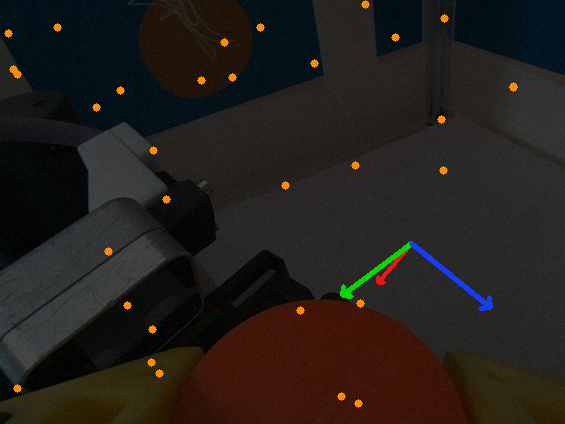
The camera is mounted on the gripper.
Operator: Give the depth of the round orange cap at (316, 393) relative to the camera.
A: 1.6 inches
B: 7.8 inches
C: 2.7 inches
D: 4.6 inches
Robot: C
